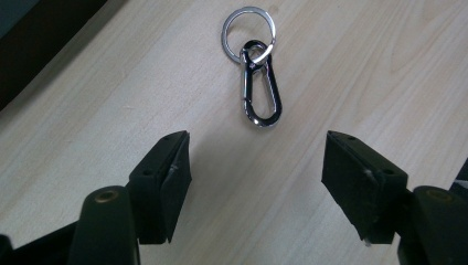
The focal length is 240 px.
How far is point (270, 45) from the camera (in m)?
0.133
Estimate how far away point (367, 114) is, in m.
0.144
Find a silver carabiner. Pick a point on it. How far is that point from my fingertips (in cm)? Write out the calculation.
Where the fingertips would meet: pixel (254, 148), depth ≈ 11.4 cm
Silver carabiner: pixel (251, 67), depth ≈ 13.0 cm
Forward = object depth - fingertip depth = 13.0 - 11.4 = 1.6 cm
Right of the fingertips ≈ 0.0 cm
Down from the fingertips ≈ -4.3 cm
Straight-line distance = √(forward² + right² + down²) = √(1.6² + 0.0² + (-4.3)²) = 4.6 cm
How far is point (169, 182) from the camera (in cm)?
7.5
